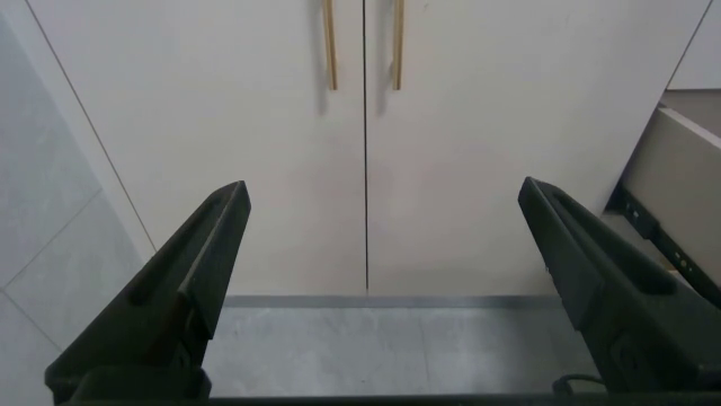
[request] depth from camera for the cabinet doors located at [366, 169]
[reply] roughly 57.0 cm
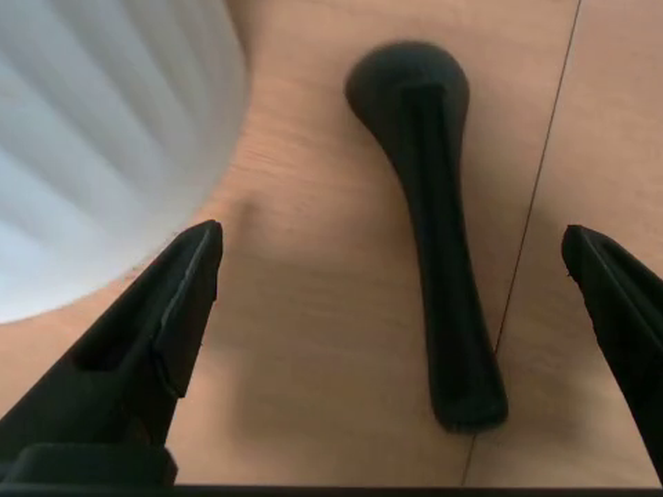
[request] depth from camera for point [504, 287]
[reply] roughly 15.7 cm
